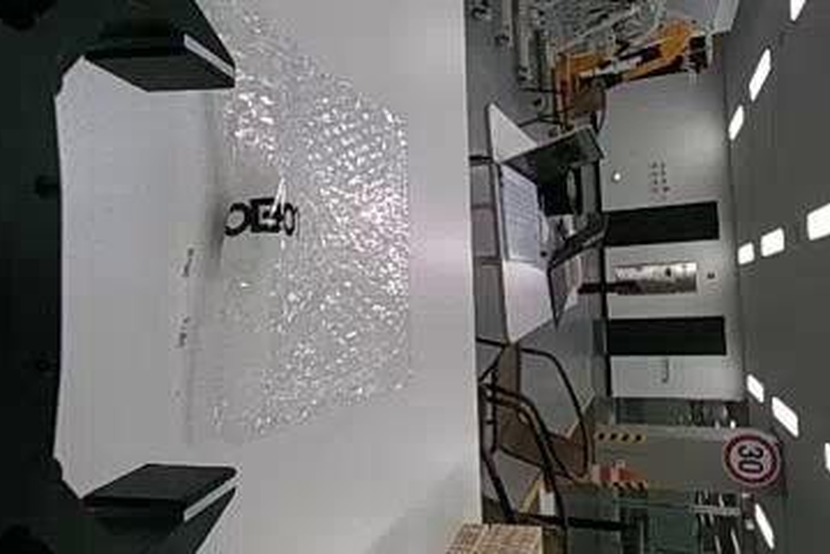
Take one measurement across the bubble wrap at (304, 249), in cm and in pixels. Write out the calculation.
Actual span: about 25.2 cm
Opposite edges: (298, 420), (311, 58)
Span in the image = sqrt((311 - 298)^2 + (420 - 58)^2) = 362 px
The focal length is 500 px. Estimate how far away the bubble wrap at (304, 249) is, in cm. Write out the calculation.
Distance from the camera = focal length * actual span / span in the image = 500 * 25.2 / 362 = 34.8 cm
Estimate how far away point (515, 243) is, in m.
1.316
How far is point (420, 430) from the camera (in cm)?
51.7
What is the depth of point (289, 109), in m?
0.332
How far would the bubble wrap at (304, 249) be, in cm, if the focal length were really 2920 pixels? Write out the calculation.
Distance from the camera = focal length * actual span / span in the image = 2920 * 25.2 / 362 = 203.3 cm
